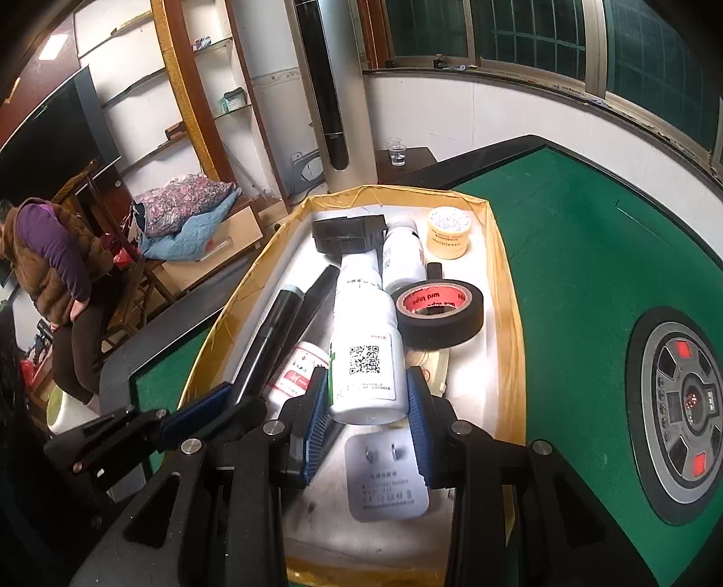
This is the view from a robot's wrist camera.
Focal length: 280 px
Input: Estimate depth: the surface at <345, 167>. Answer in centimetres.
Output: Approximately 153.5 centimetres.
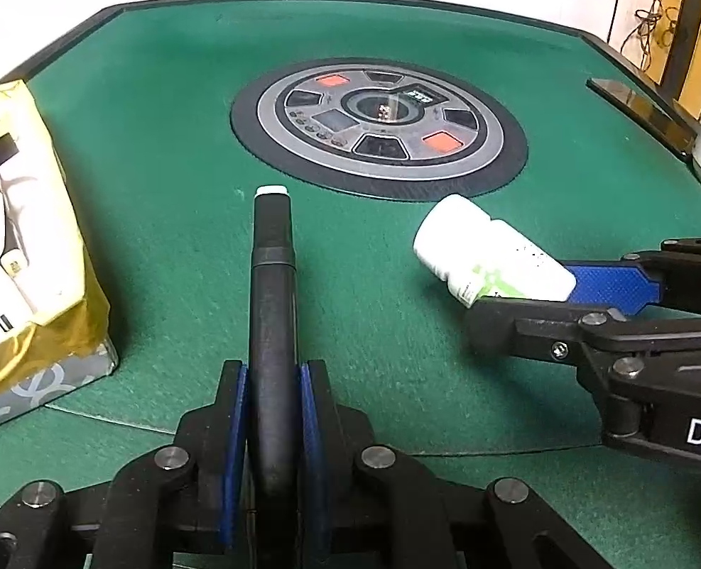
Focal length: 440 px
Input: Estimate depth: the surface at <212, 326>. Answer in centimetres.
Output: Approximately 17.6 centimetres.
